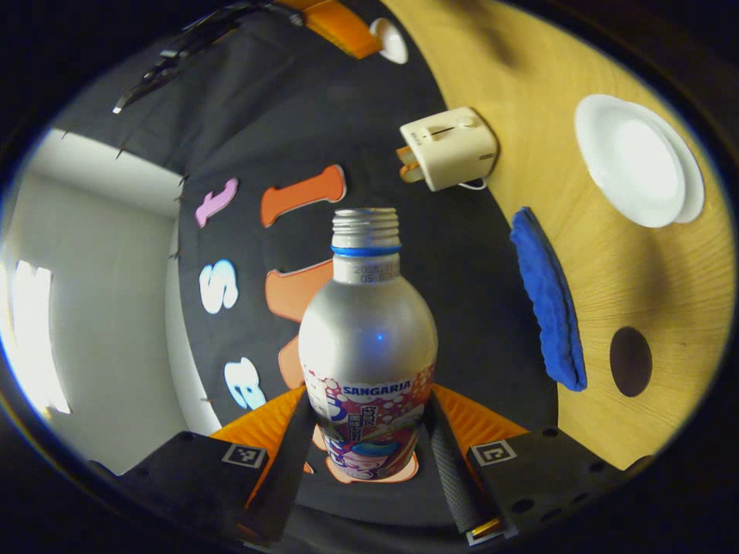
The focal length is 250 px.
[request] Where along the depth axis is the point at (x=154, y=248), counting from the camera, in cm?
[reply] 122 centimeters
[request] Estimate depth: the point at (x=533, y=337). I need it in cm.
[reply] 43 centimeters
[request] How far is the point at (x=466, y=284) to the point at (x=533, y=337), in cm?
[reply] 21 centimeters
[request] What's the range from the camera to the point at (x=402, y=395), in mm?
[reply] 92 millimeters
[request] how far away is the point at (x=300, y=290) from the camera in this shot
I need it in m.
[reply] 0.64 meters
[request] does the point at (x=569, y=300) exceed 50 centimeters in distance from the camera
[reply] No
